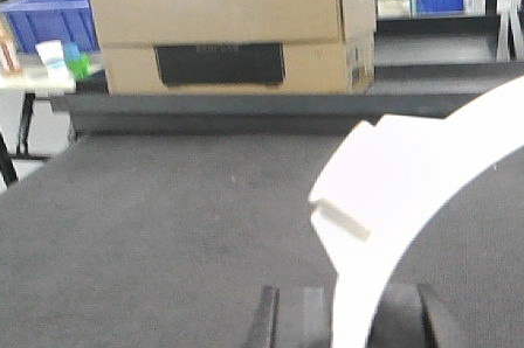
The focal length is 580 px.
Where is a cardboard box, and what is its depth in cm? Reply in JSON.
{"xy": [284, 26], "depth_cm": 97.7}
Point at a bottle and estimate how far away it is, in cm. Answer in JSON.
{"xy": [1, 39], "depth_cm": 167.7}
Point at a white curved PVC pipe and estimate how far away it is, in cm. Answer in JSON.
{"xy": [394, 172], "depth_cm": 10.8}
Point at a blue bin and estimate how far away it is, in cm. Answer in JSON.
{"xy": [56, 12], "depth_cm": 170.6}
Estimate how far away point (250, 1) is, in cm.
97.4
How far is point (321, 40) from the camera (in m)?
0.97
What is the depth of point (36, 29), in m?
1.75
